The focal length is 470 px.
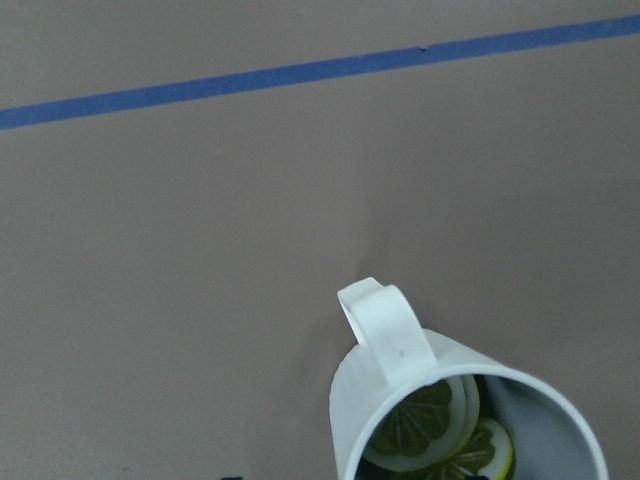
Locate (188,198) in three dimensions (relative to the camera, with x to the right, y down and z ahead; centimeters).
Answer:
(-6.7, -2.2, 23.6)

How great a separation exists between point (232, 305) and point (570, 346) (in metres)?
0.177

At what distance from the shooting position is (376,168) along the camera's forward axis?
241 millimetres

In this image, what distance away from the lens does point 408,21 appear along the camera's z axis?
0.799ft

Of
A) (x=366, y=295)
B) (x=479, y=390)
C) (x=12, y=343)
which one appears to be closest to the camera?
(x=366, y=295)

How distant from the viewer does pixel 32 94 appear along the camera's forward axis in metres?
0.233

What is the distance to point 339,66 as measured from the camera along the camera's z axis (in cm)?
24.1

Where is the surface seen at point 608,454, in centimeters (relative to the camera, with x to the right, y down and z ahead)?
(15.1, 11.1, 24.3)

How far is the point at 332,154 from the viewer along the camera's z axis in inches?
9.45

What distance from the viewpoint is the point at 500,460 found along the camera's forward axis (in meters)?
0.196

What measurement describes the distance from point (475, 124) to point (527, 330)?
11.1 cm

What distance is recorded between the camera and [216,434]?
23.4 centimetres

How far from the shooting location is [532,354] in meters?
0.242

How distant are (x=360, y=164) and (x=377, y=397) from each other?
0.125 meters

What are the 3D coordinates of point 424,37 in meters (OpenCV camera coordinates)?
(0.055, -0.108, 0.244)

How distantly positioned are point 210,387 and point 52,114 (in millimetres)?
159

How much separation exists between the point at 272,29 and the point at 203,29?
0.035m

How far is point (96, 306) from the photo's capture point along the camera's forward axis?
0.232m

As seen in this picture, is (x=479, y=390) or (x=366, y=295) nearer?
(x=366, y=295)

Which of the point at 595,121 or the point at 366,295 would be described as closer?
the point at 366,295

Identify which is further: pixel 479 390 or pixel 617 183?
pixel 617 183

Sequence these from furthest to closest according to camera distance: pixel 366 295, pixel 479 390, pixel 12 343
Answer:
1. pixel 12 343
2. pixel 479 390
3. pixel 366 295

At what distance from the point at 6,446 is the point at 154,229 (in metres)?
0.130
